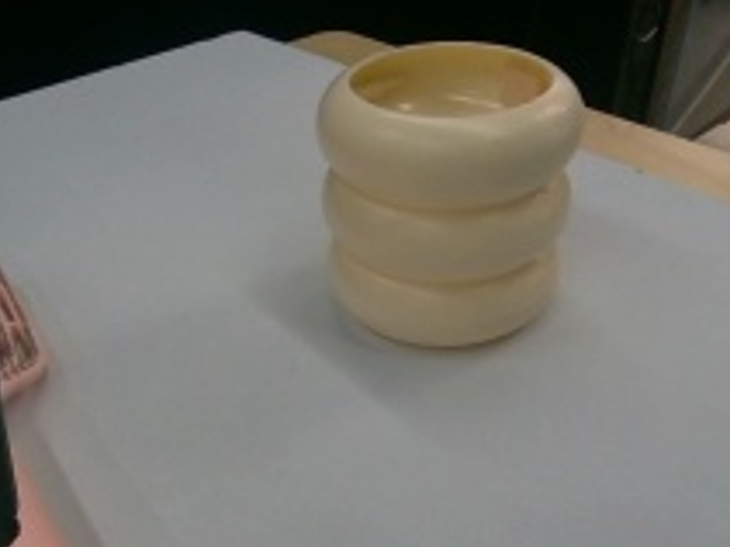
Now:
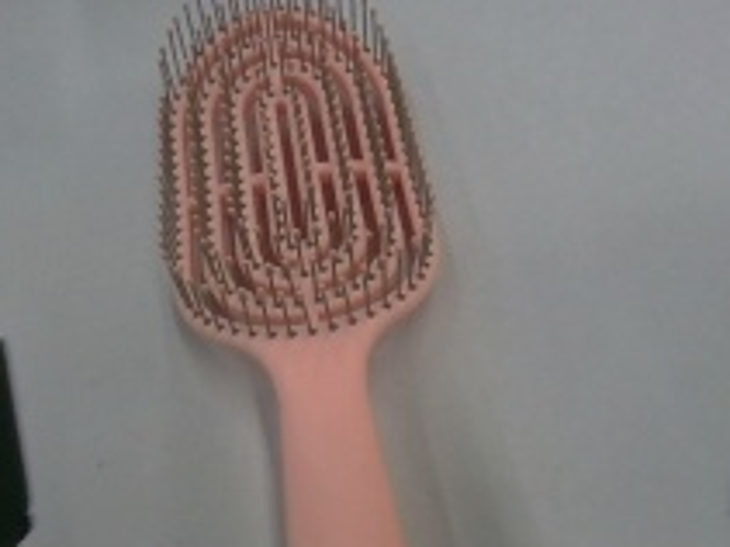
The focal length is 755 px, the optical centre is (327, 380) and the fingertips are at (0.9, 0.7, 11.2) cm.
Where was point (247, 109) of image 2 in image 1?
out of view
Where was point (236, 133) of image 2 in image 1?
out of view
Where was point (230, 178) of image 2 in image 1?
out of view
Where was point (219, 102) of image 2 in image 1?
out of view
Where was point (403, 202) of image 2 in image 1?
[20, 338]
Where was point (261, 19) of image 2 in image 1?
out of view
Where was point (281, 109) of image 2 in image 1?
out of view
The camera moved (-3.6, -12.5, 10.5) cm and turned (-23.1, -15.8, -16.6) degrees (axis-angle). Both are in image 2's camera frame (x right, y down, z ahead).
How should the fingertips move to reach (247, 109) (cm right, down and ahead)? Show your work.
Match in image 1: out of view, so can't triangulate
Depth by eye ≈ 22.0 cm
Right of the camera = (x - centre x) · depth / focal length = (247 - 327) · 22.0 / 755 = -2.3 cm
Down from the camera = (y - centre y) · depth / focal length = (109 - 380) · 22.0 / 755 = -7.9 cm
Offset = (right, down, depth) - fingertips = (-2.3, -7.9, 22.0) - (0.9, 0.7, 11.2) = (-3.2, -8.6, 10.8) cm
Is that point where the fingertips would close? no
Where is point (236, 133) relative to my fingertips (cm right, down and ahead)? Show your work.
Match in image 1: out of view, so can't triangulate
Depth by eye ≈ 21.4 cm
Right of the camera = (x - centre x) · depth / focal length = (236 - 327) · 21.4 / 755 = -2.6 cm
Down from the camera = (y - centre y) · depth / focal length = (133 - 380) · 21.4 / 755 = -7.0 cm
Offset = (right, down, depth) - fingertips = (-2.6, -7.0, 21.4) - (0.9, 0.7, 11.2) = (-3.5, -7.7, 10.2) cm
Is that point where the fingertips would close? no
